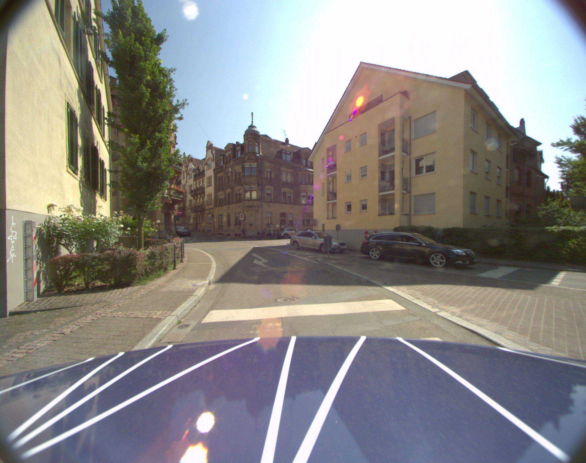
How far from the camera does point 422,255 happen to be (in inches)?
341

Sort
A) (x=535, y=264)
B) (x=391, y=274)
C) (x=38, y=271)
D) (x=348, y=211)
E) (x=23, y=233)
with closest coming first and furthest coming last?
(x=23, y=233), (x=38, y=271), (x=391, y=274), (x=535, y=264), (x=348, y=211)

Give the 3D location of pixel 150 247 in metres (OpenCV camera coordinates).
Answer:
(-8.19, 0.76, 11.69)

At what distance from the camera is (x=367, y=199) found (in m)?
16.9

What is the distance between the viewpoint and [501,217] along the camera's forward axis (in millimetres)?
17855

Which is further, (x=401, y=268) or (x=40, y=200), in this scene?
(x=401, y=268)

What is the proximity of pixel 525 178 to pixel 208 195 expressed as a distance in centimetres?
4428

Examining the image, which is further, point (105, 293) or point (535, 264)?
point (535, 264)

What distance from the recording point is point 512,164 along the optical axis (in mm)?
19566

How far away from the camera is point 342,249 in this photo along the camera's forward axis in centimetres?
1300

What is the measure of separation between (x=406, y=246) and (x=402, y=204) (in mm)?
7901

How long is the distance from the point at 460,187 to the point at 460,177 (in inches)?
24.7

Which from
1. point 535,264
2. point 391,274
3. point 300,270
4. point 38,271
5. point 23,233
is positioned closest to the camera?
point 23,233

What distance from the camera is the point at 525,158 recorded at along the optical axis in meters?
20.7

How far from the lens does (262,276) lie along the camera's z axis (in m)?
7.43

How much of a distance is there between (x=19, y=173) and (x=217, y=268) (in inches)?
242

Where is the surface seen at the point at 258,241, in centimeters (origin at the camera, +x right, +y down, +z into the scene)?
(-429, 90, 2512)

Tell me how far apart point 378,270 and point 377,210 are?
9467 millimetres

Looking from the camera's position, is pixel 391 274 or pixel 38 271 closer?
pixel 38 271

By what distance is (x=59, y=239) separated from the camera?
4.64 metres

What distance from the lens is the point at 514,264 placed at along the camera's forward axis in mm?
9383

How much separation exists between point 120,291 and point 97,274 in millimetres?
654

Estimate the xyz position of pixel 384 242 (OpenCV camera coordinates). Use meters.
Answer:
(4.45, 0.45, 10.15)
